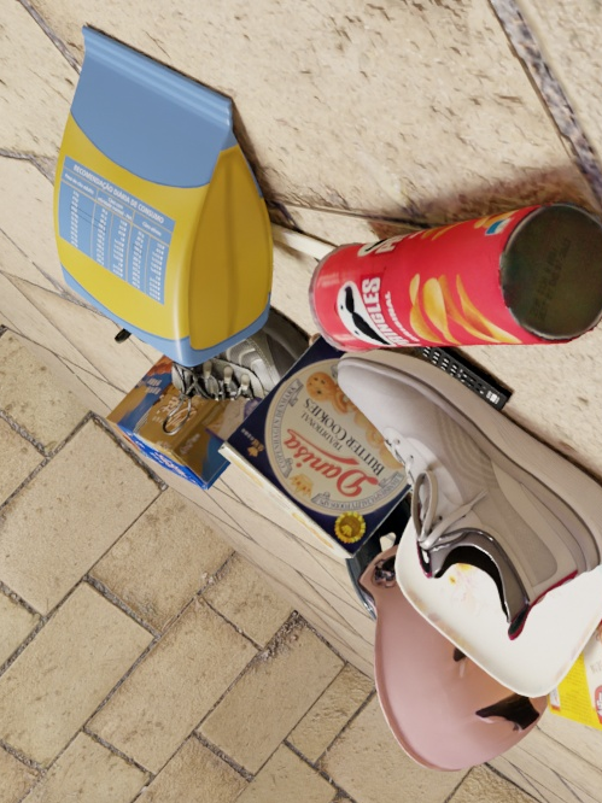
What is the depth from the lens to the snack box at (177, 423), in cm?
121.9
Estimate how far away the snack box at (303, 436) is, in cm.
92.9
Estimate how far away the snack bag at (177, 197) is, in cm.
81.8
